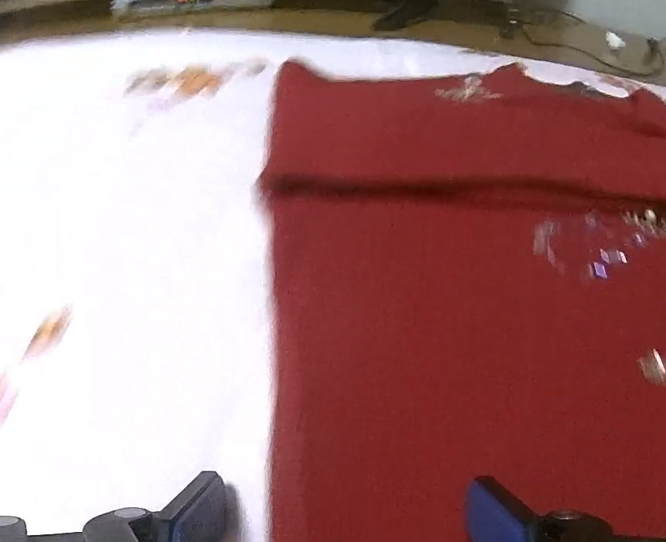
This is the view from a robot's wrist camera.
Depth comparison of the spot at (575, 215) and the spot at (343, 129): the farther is the spot at (343, 129).
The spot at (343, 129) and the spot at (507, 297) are 15 cm apart.
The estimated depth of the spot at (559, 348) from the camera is 20 cm.
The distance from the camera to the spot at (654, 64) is 89 cm.
